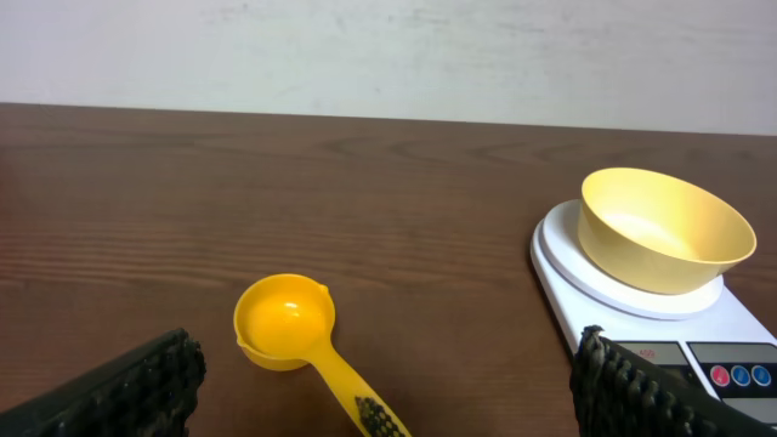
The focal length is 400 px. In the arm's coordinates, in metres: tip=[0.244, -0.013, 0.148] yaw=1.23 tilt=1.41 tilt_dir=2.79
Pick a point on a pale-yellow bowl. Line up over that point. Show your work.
Pale-yellow bowl: pixel (664, 236)
Going straight down, the gripper lands: below the image
Gap right in the image ≈ 0.245 m
Gap up in the image ≈ 0.209 m
Image right, in the arm's axes = (cos(yaw), sin(yaw)) = (cos(1.23), sin(1.23)) = (0.334, 0.942)
Image up, in the arm's axes = (-sin(yaw), cos(yaw)) = (-0.942, 0.334)
Move = gap right × image right + gap up × image up = 0.245 × (0.334, 0.942) + 0.209 × (-0.942, 0.334) = (-0.115, 0.301) m
Target = tip + move = (0.244, -0.013) + (-0.115, 0.301) = (0.129, 0.288) m
Distance to move = √((-0.115)² + 0.301²) = 0.322 m
Already lined up (within 0.02 m)? 0.322 ≥ 0.02, so no
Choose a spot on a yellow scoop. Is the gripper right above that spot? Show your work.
Yellow scoop: pixel (284, 310)
Going straight down, the gripper lands: below the image
Gap right in the image ≈ -0.066 m
Gap up in the image ≈ 0.132 m
Image right, in the arm's axes = (cos(yaw), sin(yaw)) = (cos(1.23), sin(1.23)) = (0.334, 0.942)
Image up, in the arm's axes = (-sin(yaw), cos(yaw)) = (-0.942, 0.334)
Move = gap right × image right + gap up × image up = -0.066 × (0.334, 0.942) + 0.132 × (-0.942, 0.334) = (-0.146, -0.018) m
Target = tip + move = (0.244, -0.013) + (-0.146, -0.018) = (0.098, -0.031) m
Distance to move = √((-0.146)² + (-0.018)²) = 0.147 m
Lined up (within 0.02 m)? 0.147 ≥ 0.02, so no
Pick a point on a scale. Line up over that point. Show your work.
Scale: pixel (692, 331)
Going straight down, the gripper lands: below the image
Gap right in the image ≈ 0.228 m
Gap up in the image ≈ 0.124 m
Image right, in the arm's axes = (cos(yaw), sin(yaw)) = (cos(1.23), sin(1.23)) = (0.334, 0.942)
Image up, in the arm's axes = (-sin(yaw), cos(yaw)) = (-0.942, 0.334)
Move = gap right × image right + gap up × image up = 0.228 × (0.334, 0.942) + 0.124 × (-0.942, 0.334) = (-0.041, 0.256) m
Target = tip + move = (0.244, -0.013) + (-0.041, 0.256) = (0.203, 0.243) m
Distance to move = √((-0.041)² + 0.256²) = 0.259 m
Already lined up (within 0.02 m)? 0.259 ≥ 0.02, so no
